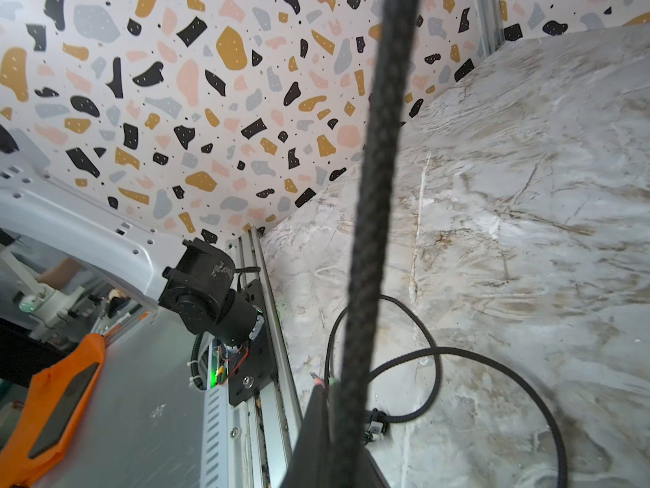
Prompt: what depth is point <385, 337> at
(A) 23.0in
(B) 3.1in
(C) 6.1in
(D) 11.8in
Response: D

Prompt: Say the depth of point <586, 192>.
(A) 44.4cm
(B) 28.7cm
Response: B

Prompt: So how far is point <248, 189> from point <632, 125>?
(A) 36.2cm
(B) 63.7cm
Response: B

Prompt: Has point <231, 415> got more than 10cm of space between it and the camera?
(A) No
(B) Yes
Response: B

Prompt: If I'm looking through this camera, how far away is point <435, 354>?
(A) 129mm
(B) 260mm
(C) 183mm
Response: B

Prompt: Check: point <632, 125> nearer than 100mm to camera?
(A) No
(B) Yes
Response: A

